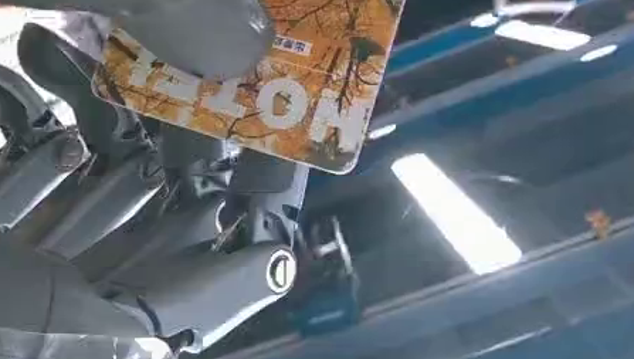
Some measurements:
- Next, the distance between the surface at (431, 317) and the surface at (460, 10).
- 405.5 centimeters.
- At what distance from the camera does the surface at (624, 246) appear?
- 237.1 centimeters.
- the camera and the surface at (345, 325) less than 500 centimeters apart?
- Yes.
